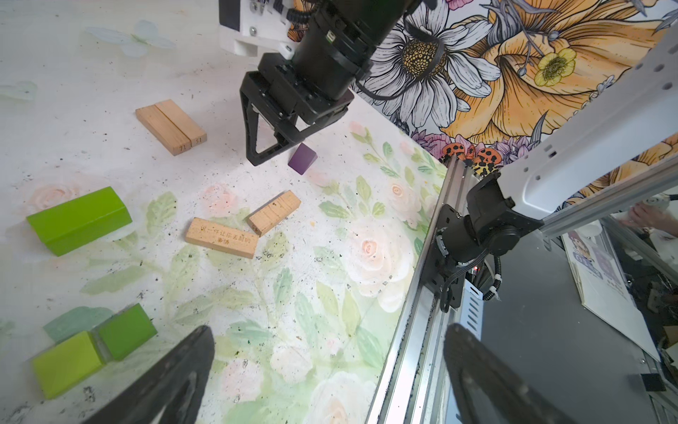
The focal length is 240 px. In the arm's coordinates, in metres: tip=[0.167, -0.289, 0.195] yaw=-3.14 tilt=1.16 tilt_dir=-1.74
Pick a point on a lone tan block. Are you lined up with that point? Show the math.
Lone tan block: pixel (221, 237)
Where the gripper would land if lowered vertically: (256, 378)
Offset right in the image ≈ -0.064 m
Offset up in the image ≈ 0.123 m
Image right, in the arm's axes = (cos(yaw), sin(yaw)) = (cos(-3.14), sin(-3.14)) = (-1.000, -0.002)
Image up, in the arm's axes = (-sin(yaw), cos(yaw)) = (0.002, -1.000)
Move = offset right * image right + offset up * image up = -0.064 * (-1.000, -0.002) + 0.123 * (0.002, -1.000) = (0.064, -0.123) m
Target = tip + move = (0.167, -0.289) + (0.064, -0.123) = (0.231, -0.412) m
Length of the move = sqrt(0.064^2 + (-0.123)^2) = 0.139 m
Lined up (within 0.02 m)? 0.139 >= 0.02, so no
